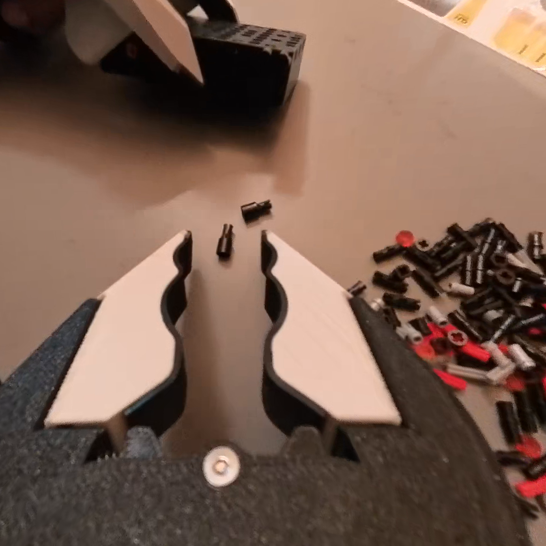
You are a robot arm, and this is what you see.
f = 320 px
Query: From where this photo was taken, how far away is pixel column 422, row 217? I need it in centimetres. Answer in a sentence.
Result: Pixel column 422, row 217 sits about 17.9 cm away.
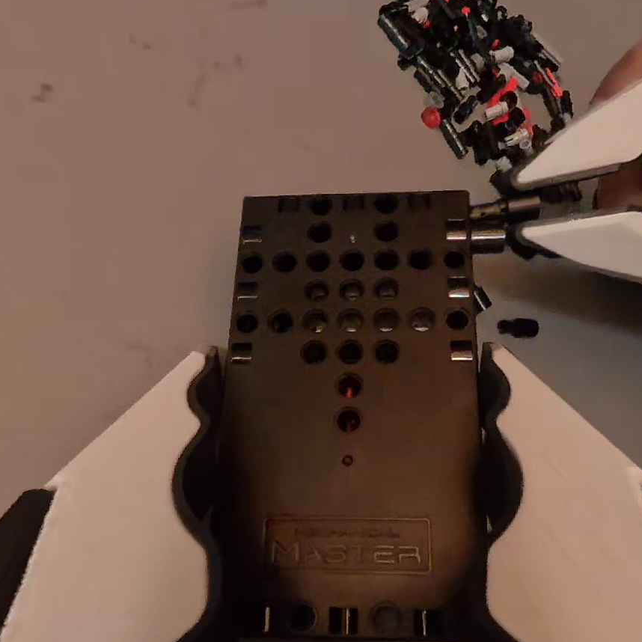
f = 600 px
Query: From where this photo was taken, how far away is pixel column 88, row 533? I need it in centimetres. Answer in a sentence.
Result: Pixel column 88, row 533 sits about 8.1 cm away.
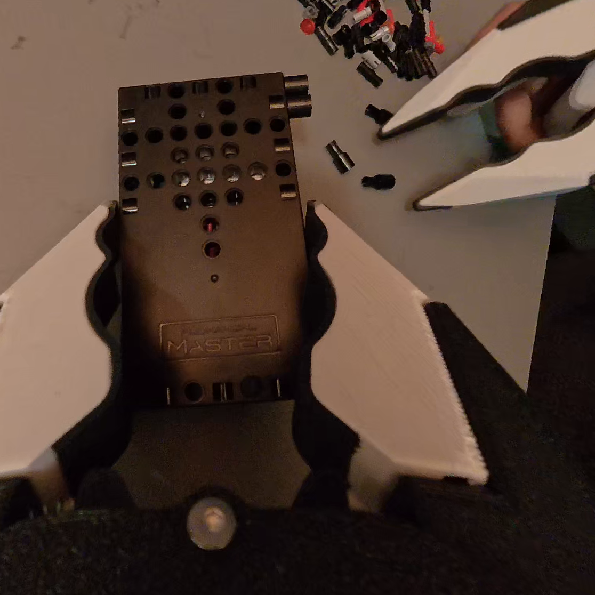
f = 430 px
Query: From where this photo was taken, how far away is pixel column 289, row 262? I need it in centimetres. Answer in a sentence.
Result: Pixel column 289, row 262 sits about 12.8 cm away.
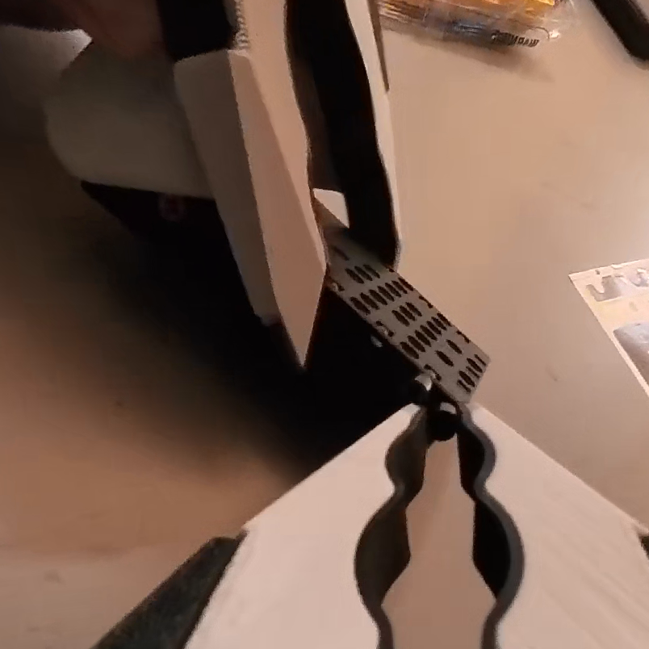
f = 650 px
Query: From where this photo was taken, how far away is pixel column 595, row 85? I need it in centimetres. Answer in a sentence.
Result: Pixel column 595, row 85 sits about 43.1 cm away.
